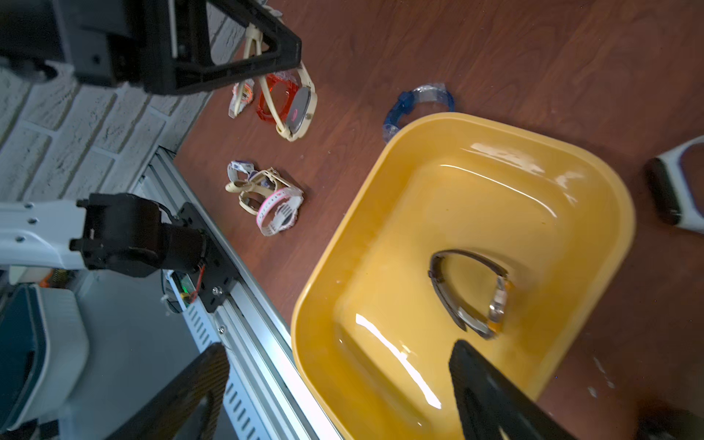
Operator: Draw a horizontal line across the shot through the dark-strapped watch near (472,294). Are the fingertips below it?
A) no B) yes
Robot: B
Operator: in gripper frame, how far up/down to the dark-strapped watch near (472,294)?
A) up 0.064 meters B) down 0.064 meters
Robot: B
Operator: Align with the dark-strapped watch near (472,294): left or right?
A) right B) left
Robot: A
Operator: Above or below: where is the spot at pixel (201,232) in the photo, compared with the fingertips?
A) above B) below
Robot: A
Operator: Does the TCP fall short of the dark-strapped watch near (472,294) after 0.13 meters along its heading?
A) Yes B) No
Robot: B
